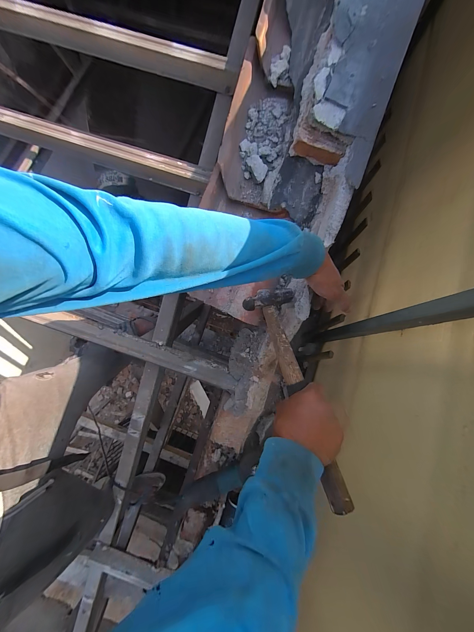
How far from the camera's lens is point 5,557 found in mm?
402

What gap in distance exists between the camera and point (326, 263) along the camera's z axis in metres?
0.337

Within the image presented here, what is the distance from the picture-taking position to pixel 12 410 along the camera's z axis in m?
0.459

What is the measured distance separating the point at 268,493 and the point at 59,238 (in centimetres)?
30.6

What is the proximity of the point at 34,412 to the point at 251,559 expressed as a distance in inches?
20.74

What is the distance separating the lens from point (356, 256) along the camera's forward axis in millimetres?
640

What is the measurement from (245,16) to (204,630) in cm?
100.8

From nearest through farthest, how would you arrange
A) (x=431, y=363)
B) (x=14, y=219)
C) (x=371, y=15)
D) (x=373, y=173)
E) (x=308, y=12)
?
(x=14, y=219) < (x=371, y=15) < (x=308, y=12) < (x=373, y=173) < (x=431, y=363)

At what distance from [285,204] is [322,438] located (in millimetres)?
391

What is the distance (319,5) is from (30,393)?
94.1 centimetres

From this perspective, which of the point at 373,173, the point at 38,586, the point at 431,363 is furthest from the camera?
the point at 431,363

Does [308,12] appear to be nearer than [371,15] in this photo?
No

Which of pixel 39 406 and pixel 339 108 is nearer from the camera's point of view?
pixel 339 108

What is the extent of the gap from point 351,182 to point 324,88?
138 millimetres

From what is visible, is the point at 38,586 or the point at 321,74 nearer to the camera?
the point at 321,74

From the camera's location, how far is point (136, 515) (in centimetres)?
99.0

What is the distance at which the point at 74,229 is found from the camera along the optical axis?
0.184 m

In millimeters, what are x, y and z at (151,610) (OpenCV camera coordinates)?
(-70, 242, 190)

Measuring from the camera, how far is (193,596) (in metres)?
0.192

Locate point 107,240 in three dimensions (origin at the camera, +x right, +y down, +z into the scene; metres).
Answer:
(-0.108, -0.063, 0.192)

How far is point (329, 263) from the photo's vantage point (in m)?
0.337

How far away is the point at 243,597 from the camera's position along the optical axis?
184mm

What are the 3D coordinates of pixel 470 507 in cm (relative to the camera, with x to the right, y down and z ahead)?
(64.7, 53.0, 63.9)
